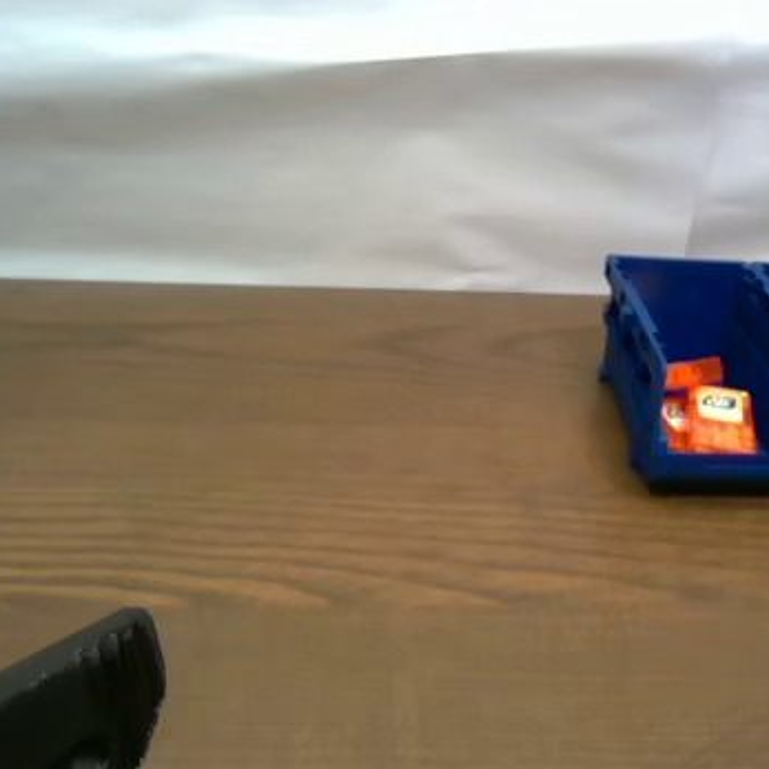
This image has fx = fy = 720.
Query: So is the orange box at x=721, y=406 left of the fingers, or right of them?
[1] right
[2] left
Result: 1
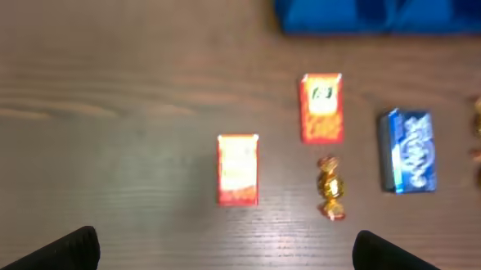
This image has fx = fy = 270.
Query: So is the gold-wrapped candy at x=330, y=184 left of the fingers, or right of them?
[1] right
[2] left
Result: 1
